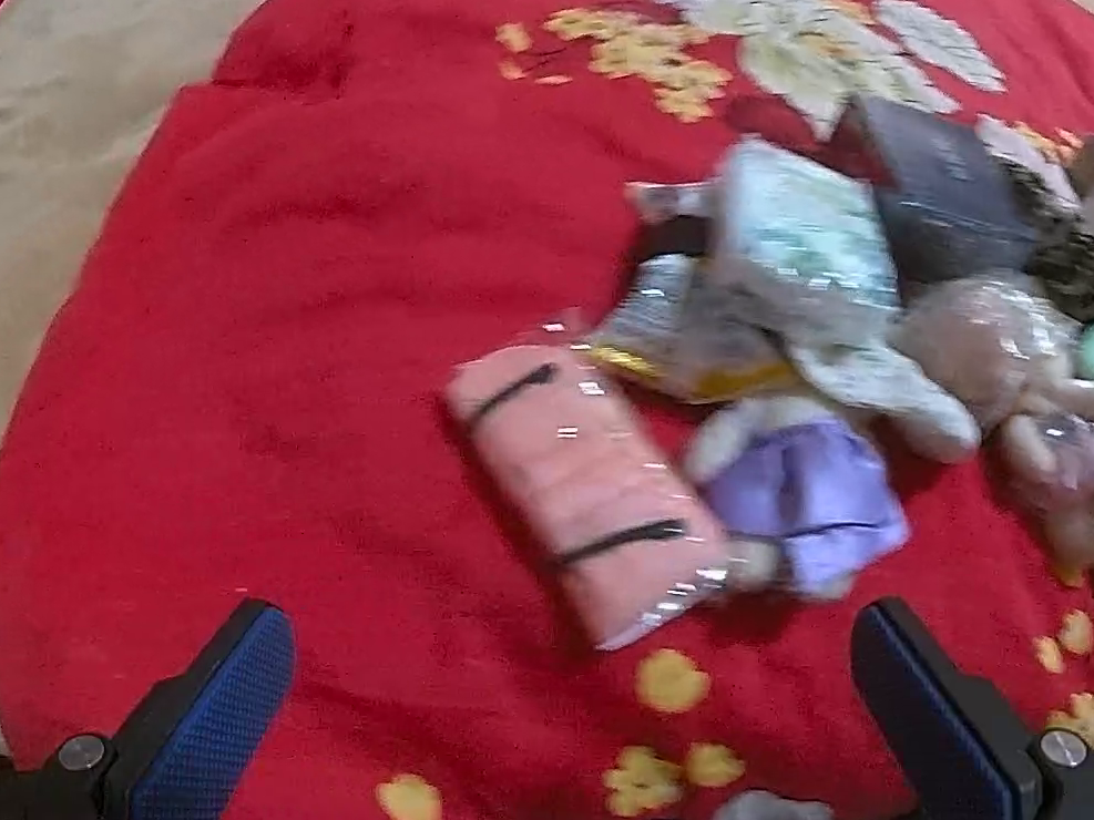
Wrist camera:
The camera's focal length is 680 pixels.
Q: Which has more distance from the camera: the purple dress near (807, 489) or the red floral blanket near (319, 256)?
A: red floral blanket
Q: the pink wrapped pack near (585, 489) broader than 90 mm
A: No
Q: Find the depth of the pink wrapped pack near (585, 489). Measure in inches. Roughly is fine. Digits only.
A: 7
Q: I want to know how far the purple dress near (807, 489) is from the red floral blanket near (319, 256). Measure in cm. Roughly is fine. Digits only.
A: 18
